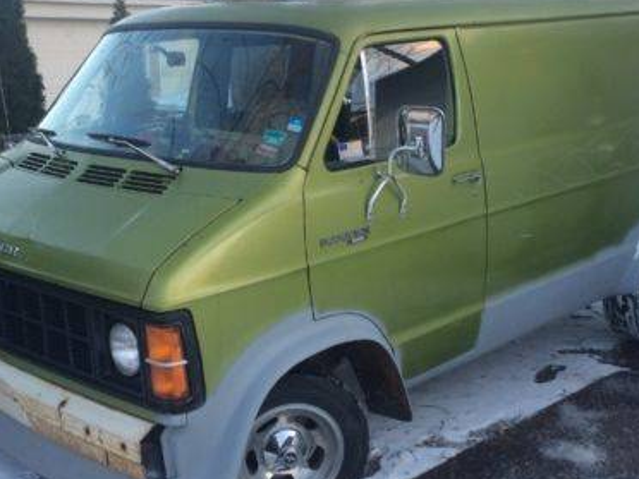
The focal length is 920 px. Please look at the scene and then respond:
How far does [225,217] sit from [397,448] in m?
1.79

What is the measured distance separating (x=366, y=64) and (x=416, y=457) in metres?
1.89

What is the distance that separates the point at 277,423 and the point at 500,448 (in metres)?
1.35

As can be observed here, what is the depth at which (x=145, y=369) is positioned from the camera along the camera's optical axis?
10.6 ft

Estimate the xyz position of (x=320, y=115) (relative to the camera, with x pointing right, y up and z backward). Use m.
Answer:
(0.00, 0.49, -3.63)

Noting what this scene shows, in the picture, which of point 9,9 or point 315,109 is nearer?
point 315,109

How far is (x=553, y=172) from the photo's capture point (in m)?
4.64

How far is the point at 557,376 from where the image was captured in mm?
5419

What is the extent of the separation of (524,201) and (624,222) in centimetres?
107

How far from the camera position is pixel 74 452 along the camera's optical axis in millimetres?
3547

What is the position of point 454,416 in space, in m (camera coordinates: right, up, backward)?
(0.71, -0.94, -4.87)

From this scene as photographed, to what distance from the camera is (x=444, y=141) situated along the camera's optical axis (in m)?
4.07

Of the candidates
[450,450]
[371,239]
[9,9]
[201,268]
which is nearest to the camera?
[201,268]

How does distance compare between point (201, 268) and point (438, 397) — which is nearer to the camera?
point (201, 268)

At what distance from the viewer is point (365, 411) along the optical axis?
4.24 meters

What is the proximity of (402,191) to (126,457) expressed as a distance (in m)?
1.55

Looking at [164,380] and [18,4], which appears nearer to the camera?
[164,380]

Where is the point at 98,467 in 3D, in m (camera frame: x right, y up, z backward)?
(-0.84, -0.87, -3.48)

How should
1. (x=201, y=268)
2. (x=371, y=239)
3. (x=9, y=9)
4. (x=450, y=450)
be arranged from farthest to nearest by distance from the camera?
(x=9, y=9)
(x=450, y=450)
(x=371, y=239)
(x=201, y=268)

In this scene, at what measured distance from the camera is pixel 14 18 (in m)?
13.2

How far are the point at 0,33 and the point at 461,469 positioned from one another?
11.0 metres

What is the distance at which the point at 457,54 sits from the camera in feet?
13.8

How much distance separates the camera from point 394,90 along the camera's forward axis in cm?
403
